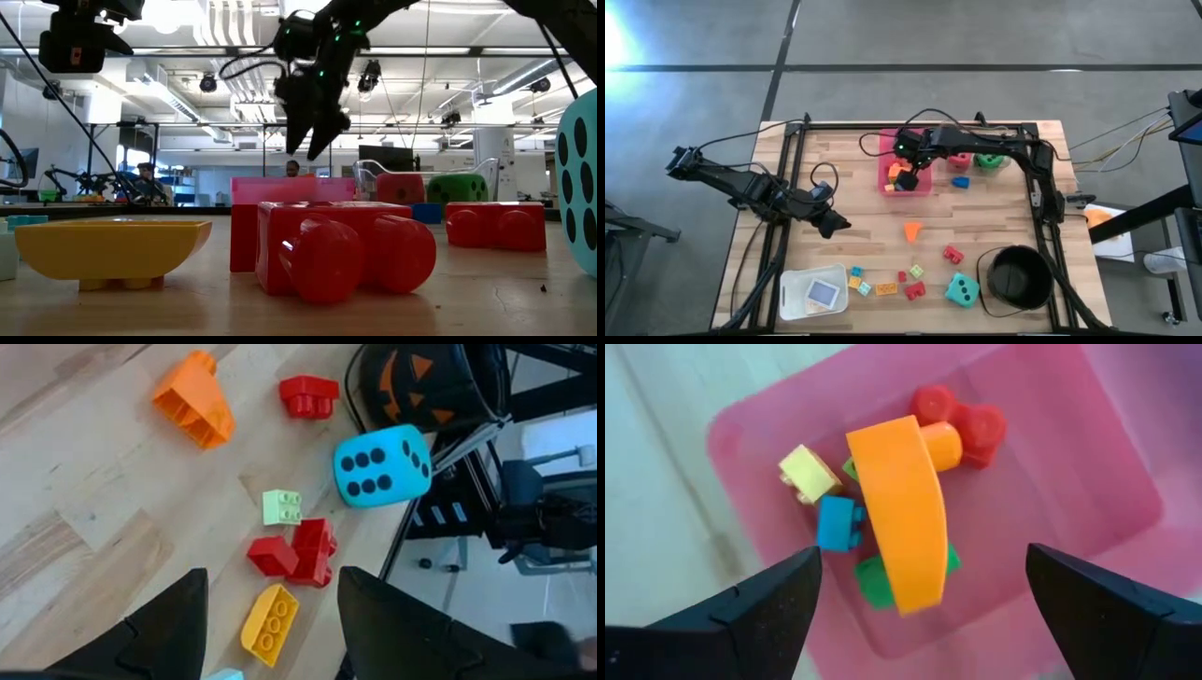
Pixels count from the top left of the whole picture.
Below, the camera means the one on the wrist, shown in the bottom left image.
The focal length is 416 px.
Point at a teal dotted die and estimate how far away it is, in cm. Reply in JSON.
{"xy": [381, 466], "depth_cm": 43.4}
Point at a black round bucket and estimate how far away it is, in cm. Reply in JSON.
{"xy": [428, 354], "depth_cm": 45.3}
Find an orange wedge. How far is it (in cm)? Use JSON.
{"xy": [195, 402], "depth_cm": 31.4}
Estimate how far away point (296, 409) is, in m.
0.42
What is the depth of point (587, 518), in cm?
64.3
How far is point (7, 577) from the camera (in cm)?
24.3
